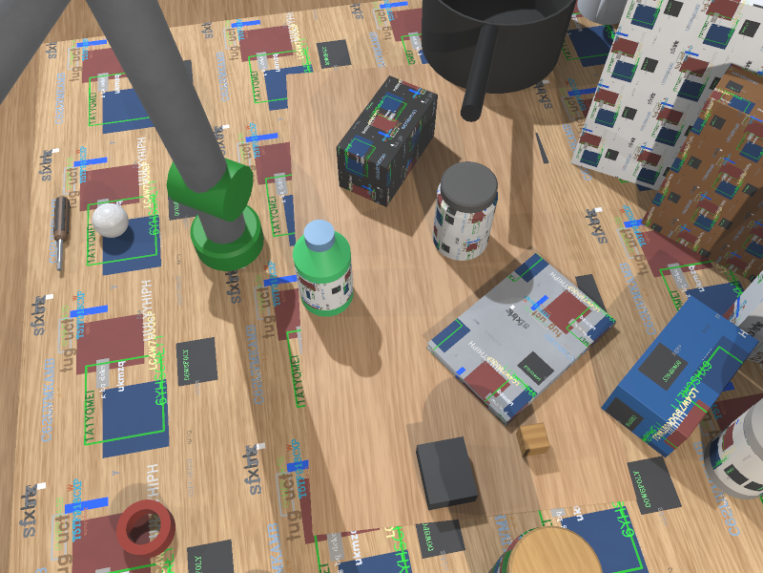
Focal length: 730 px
depth reading for point (x=460, y=341) - 77.9 cm
sensor-to-bottle at (x=323, y=269) distance - 72.9 cm
point (x=197, y=182) z distance from camera - 71.2 cm
Distance (the book at (x=520, y=337), the screwdriver at (x=61, y=225)) - 54.0 cm
how much farther the ball at (x=110, y=220) is than point (x=106, y=527) - 13.3 cm
the screwdriver at (x=61, y=225) range from camera - 84.9 cm
the book at (x=520, y=337) range from camera - 78.1 cm
point (x=110, y=462) vs point (x=504, y=10) farther - point (x=504, y=10)
